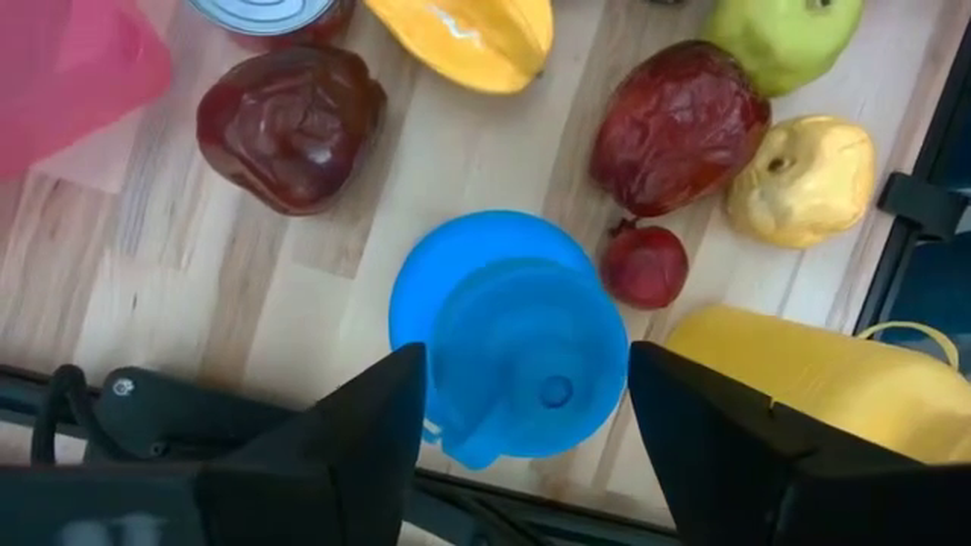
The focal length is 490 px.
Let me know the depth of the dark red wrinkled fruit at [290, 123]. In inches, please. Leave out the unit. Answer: 8.1
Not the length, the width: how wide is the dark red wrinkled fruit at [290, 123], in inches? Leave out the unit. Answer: 2.6
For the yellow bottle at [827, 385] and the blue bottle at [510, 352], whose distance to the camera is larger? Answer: yellow bottle
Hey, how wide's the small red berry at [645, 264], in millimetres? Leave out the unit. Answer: 46
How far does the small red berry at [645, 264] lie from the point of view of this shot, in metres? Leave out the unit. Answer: 0.262
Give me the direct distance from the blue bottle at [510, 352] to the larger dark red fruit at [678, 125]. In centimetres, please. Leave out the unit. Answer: 18.0
